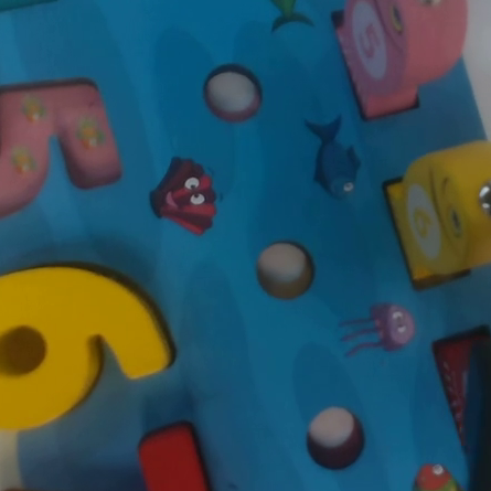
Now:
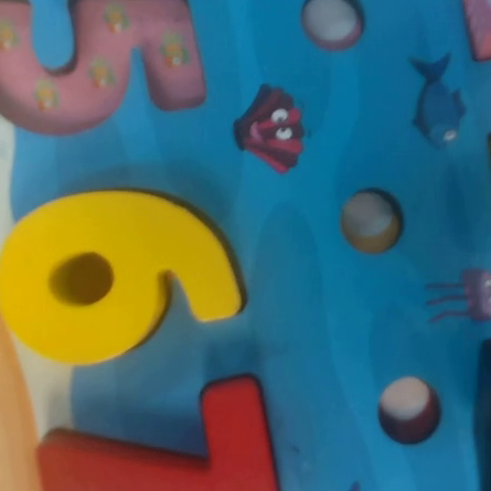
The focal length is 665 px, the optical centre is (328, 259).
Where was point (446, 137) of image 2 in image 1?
[345, 188]
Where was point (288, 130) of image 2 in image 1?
[201, 196]
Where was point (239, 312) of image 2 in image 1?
[170, 366]
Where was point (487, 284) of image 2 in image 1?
[395, 316]
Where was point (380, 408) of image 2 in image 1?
[308, 439]
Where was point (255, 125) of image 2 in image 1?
[170, 194]
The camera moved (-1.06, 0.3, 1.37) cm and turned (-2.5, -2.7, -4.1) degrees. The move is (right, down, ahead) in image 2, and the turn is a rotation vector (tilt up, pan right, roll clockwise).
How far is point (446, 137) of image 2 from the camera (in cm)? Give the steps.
In image 1: (345, 188)
Lens distortion: small
Without the rotation = (345, 188) rotated by (2.5, 2.7, 4.1) degrees = (383, 161)
Disparity in x = 383 - 446 = -63 px
Pixels from centre = 383 - 328 = 55 px
Depth = (focal length × move right - pixels from centre × move ahead) / disparity = (665 × (-1.06) - 55 × 1.37) / (-63) = (-704.9 - 75.35) / (-63) = -780.25 / (-63) = 12.4 cm
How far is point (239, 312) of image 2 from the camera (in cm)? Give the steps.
In image 1: (170, 366)
Lens distortion: small
Without the rotation = (170, 366) rotated by (2.5, 2.7, 4.1) degrees = (197, 325)
Disparity in x = 197 - 239 = -42 px
Pixels from centre = 197 - 328 = -131 px
Depth = (focal length × move right - pixels from centre × move ahead) / disparity = (665 × (-1.06) - (-131) × 1.37) / (-42) = (-704.9 - (-179.47)) / (-42) = -525.43 / (-42) = 12.5 cm
